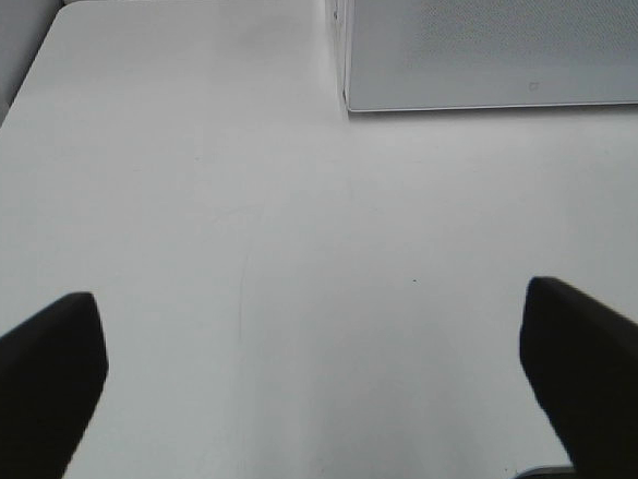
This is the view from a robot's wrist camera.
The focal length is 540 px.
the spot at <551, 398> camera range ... 11.4 cm
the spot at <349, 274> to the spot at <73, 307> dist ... 32.1 cm
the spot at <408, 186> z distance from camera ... 47.5 cm
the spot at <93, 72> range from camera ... 58.0 cm
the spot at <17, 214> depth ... 46.0 cm
